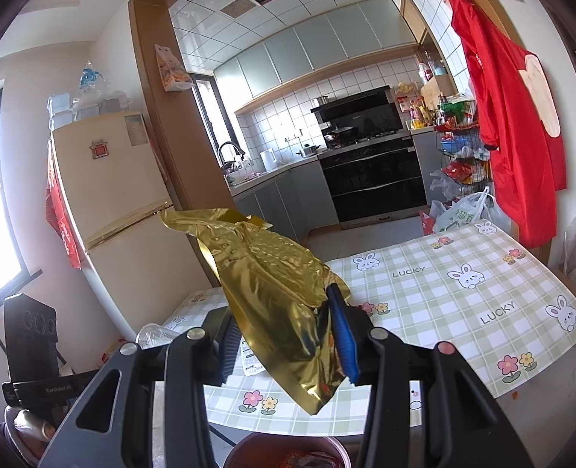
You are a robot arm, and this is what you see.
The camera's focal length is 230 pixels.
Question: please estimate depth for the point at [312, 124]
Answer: 2.53m

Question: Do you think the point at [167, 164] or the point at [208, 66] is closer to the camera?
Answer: the point at [167, 164]

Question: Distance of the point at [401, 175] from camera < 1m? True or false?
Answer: false

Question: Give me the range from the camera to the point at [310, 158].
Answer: 2.13m

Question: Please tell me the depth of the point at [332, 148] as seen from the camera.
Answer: 2.25m

